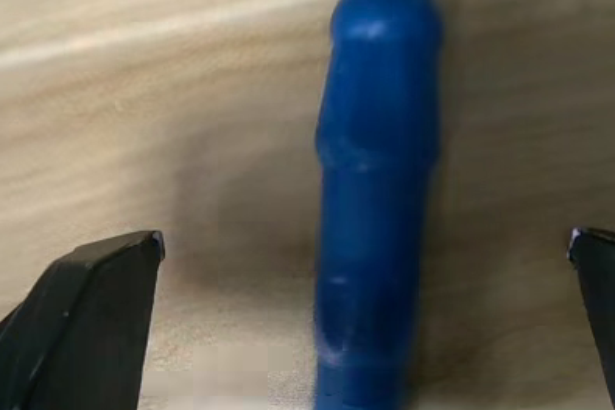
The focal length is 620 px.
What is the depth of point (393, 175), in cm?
9.9
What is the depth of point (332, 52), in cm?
10.5
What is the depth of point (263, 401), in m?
0.114
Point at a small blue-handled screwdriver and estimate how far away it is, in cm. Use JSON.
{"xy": [371, 276], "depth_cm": 9.9}
